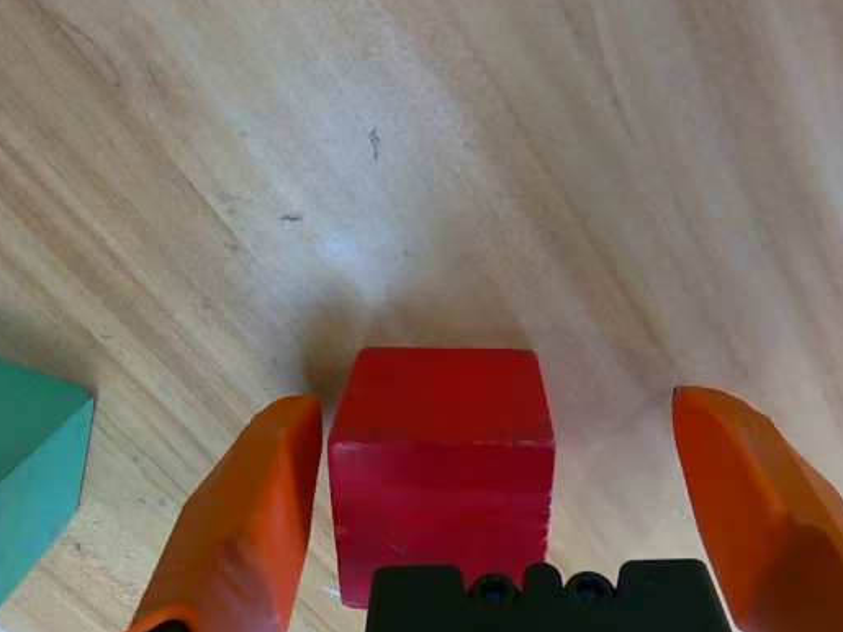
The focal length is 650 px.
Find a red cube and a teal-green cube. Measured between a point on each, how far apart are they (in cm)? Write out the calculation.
Red cube: pixel (439, 455), depth ≈ 10.9 cm
Teal-green cube: pixel (0, 474), depth ≈ 12.3 cm
Difference across the image ≈ 8.5 cm
Depth difference = 12.3 − 10.9 = 1.4 cm
Distance = √(difference across the image² + depth difference²) = √(8.5² + 1.4²) = 8.6 cm
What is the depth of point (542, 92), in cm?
12.3
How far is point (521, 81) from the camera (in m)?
0.122
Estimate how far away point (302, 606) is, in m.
0.183
